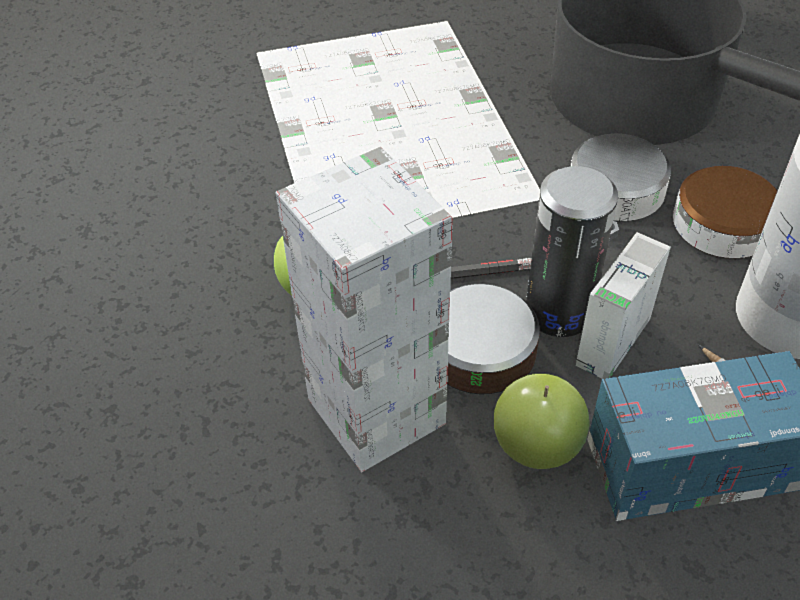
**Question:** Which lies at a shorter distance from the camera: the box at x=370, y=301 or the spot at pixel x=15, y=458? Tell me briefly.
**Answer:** Closer: the box at x=370, y=301

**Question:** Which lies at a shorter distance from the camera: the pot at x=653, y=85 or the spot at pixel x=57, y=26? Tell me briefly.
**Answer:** Closer: the pot at x=653, y=85

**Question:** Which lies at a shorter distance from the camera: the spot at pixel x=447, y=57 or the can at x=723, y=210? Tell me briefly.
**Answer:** Closer: the can at x=723, y=210

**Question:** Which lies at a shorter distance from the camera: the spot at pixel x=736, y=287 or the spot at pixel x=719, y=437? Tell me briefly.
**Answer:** Closer: the spot at pixel x=719, y=437

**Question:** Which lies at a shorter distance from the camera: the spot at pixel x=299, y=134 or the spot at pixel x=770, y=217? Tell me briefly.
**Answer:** Closer: the spot at pixel x=770, y=217

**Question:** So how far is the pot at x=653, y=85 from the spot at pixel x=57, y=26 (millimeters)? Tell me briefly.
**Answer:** Around 644 mm, point to point.

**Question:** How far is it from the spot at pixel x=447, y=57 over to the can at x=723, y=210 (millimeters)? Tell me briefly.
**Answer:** The distance is about 350 mm.

